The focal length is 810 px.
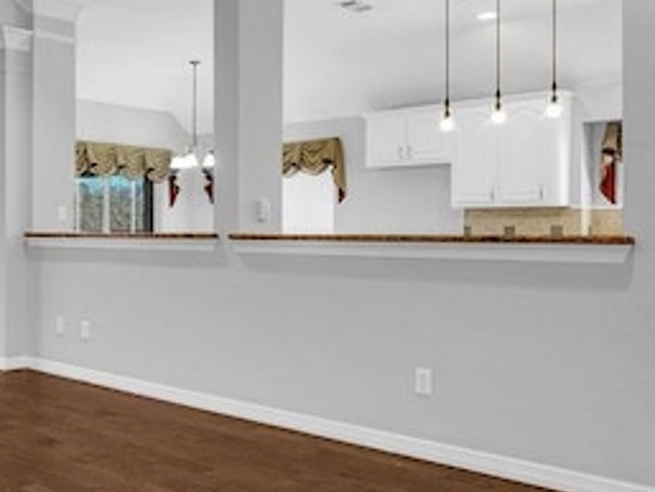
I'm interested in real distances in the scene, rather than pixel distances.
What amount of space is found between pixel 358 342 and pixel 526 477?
95cm

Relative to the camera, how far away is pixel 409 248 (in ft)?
13.3

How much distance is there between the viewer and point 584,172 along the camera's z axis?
7.88 m

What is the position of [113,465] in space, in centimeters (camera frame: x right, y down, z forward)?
(-99, 101, 364)

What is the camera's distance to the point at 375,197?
9.15 meters

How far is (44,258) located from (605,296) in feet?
12.6

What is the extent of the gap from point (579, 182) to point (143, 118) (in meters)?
5.22

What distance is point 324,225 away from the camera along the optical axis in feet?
32.2

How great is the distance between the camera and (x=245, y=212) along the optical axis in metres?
4.70

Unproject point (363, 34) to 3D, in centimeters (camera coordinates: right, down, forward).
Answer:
(28, -191, 745)

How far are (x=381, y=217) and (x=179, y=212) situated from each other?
3039 millimetres

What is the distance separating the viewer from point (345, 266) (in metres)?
4.24

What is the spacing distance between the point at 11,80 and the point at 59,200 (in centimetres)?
100

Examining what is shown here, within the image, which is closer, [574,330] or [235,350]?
[574,330]

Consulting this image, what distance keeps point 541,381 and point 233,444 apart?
4.78ft

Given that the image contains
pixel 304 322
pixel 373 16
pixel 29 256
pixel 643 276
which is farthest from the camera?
pixel 373 16

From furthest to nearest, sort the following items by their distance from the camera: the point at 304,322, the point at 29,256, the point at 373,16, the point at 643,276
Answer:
the point at 373,16, the point at 29,256, the point at 304,322, the point at 643,276

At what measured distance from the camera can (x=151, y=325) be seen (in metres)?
5.09

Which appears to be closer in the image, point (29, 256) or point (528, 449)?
point (528, 449)

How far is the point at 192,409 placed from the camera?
4822 millimetres

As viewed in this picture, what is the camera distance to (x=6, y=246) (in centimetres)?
570

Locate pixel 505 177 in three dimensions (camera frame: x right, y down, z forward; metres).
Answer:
(1.53, -0.63, 7.86)
